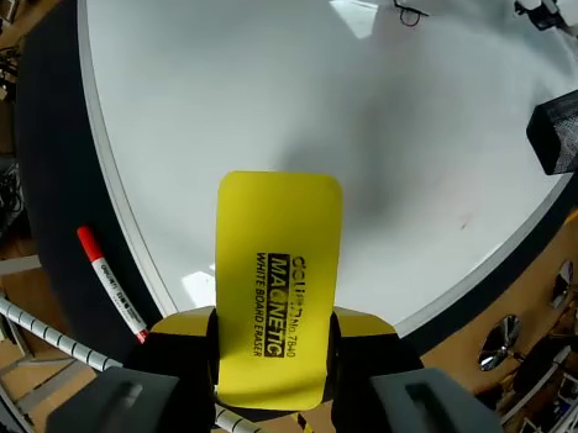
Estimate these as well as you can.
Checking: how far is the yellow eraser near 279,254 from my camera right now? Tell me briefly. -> Somewhere near 0.092 meters.
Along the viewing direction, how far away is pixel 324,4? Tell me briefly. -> Approximately 0.195 meters.
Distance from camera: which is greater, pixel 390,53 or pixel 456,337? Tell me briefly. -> Pixel 456,337 is further away.
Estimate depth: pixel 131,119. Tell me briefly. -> Pixel 131,119 sits about 0.196 meters away.
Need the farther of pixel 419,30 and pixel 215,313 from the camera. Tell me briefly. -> Pixel 419,30, by depth.
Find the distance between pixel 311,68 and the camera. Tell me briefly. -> 0.198 meters.
